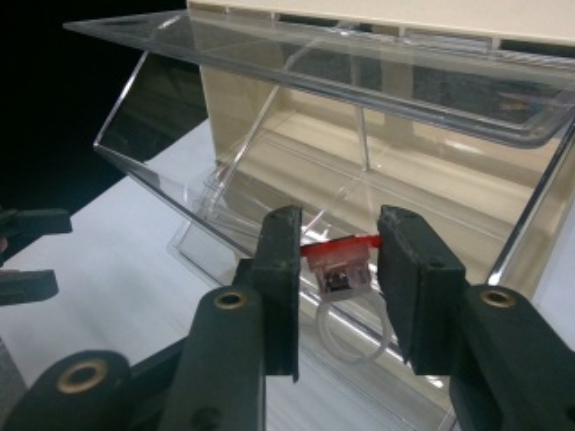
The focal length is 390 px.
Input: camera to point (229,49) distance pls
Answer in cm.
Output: 16.3
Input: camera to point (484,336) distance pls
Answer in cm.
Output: 6.1
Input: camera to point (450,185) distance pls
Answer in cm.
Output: 26.3
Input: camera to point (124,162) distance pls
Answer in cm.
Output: 25.1
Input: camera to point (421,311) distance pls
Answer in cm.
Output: 7.4
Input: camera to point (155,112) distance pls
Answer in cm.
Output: 29.4
